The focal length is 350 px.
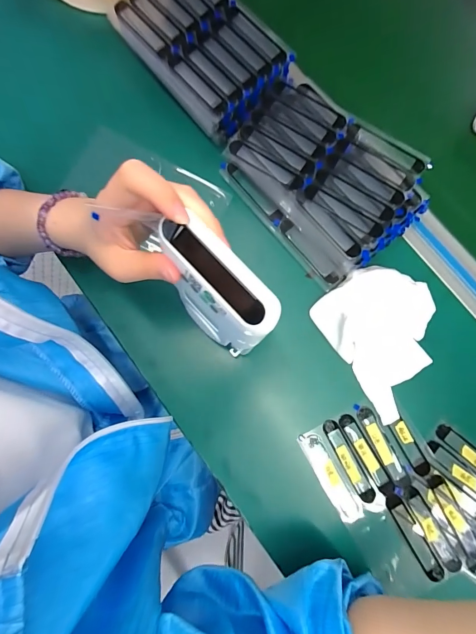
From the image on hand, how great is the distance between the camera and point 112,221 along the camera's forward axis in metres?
0.215

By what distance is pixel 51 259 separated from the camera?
447 millimetres

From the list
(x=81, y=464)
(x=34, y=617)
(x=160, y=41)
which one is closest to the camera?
(x=34, y=617)

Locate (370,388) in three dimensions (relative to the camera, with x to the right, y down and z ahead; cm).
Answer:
(12.8, 6.9, 34.1)

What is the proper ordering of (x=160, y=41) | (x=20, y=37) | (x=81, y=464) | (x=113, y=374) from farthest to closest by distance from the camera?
(x=20, y=37)
(x=160, y=41)
(x=113, y=374)
(x=81, y=464)

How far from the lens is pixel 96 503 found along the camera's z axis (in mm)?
221

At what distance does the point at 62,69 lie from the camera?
44.0 cm

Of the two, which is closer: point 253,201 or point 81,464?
point 81,464

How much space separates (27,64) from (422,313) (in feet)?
1.817

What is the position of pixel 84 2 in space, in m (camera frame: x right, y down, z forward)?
(-0.177, -0.362, 0.404)

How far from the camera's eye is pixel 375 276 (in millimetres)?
334

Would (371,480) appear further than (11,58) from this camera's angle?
No

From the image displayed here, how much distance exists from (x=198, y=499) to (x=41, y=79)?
21.90 inches

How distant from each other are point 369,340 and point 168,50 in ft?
1.141

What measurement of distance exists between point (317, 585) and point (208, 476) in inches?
7.50

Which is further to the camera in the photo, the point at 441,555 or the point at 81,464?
the point at 441,555

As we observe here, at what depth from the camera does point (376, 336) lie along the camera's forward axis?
1.131 ft

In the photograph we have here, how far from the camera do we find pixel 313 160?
1.090 feet

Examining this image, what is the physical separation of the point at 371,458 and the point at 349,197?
24.6cm

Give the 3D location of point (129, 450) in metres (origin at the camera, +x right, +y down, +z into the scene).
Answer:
(-0.082, 0.101, 0.267)

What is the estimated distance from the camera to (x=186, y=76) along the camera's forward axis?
1.119 ft

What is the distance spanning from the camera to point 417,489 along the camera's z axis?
12.76 inches

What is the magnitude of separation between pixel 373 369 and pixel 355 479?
105mm
